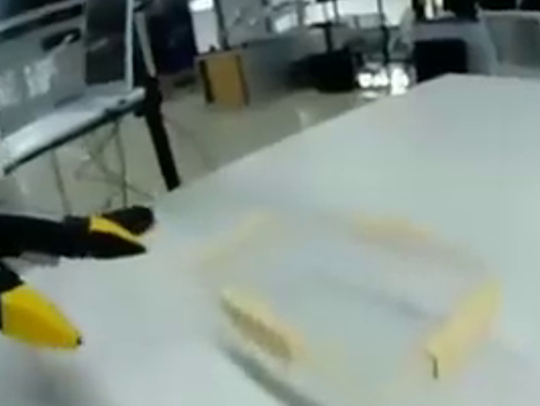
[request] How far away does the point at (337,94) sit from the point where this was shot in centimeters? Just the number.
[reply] 461.7
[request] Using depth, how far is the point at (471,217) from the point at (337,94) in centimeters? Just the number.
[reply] 442.9
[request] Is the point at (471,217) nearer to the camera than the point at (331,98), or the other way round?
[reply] point at (471,217)
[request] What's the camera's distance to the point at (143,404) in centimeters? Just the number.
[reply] 27.0
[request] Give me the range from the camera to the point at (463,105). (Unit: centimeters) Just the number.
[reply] 76.9
